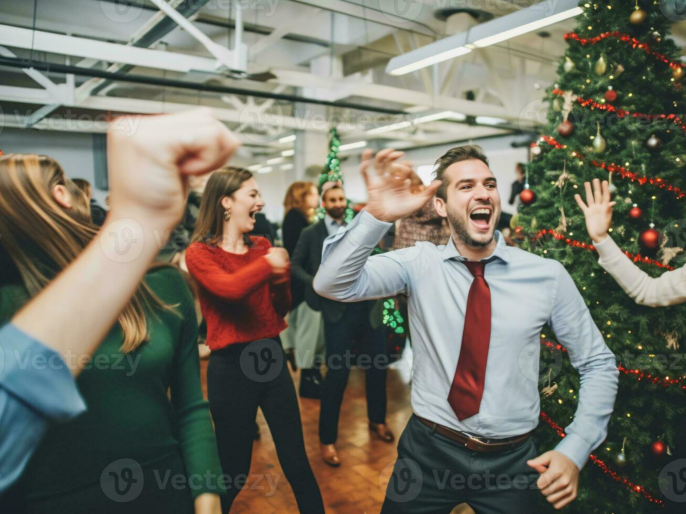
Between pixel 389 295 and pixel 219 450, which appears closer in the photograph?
pixel 389 295

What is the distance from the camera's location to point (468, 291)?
1.65 metres

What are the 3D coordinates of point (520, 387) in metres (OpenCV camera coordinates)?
(0.59, 0.44, 1.55)

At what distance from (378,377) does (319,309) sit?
656 mm

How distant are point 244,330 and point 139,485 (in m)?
1.25

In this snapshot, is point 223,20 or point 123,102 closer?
point 223,20

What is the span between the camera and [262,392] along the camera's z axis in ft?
7.39

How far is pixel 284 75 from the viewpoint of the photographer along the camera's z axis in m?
6.89

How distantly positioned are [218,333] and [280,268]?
0.42 meters

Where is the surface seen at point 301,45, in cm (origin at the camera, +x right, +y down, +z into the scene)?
(-75, -385, 871)

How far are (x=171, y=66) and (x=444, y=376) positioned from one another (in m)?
5.80

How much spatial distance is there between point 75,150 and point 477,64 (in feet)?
33.2

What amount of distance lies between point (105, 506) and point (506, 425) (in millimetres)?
1143

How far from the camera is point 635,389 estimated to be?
2312 mm

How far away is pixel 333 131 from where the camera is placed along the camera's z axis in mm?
5105

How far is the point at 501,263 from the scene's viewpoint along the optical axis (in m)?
1.67

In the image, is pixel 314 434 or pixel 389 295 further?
pixel 314 434

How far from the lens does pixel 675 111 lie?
2.43 meters

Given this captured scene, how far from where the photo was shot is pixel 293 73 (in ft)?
23.1

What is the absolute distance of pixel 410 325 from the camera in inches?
69.6

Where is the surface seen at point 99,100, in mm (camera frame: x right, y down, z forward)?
(-4705, -3030, 9535)

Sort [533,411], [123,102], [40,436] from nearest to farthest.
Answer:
[40,436], [533,411], [123,102]

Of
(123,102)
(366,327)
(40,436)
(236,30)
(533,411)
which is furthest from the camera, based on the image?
(123,102)
